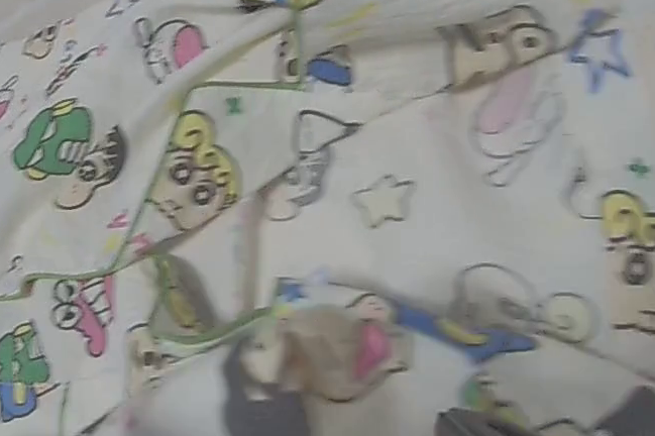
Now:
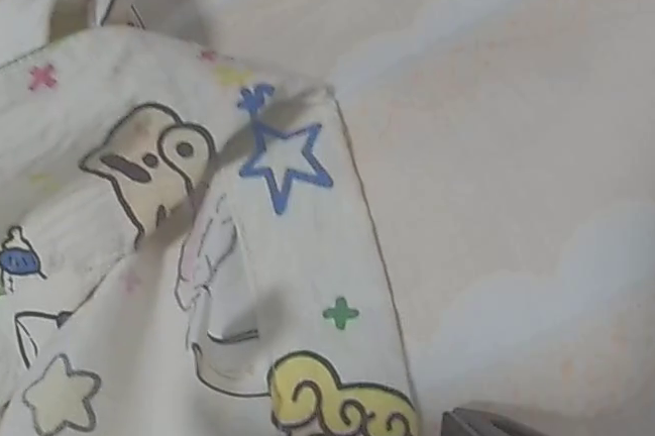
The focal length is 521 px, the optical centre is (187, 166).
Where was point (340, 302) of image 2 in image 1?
[639, 160]
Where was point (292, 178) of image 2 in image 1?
[604, 68]
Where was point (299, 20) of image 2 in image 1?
out of view
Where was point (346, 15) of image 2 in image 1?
out of view
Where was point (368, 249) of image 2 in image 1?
out of view
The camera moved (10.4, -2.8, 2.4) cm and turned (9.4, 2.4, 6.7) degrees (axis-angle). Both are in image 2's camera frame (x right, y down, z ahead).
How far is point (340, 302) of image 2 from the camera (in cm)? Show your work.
Same point in image 1: (639, 160)
Lens distortion: too large to triangulate
Depth ≈ 11.7 cm
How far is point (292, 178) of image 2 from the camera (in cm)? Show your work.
Same point in image 1: (604, 68)
Lens distortion: too large to triangulate
Depth ≈ 13.4 cm
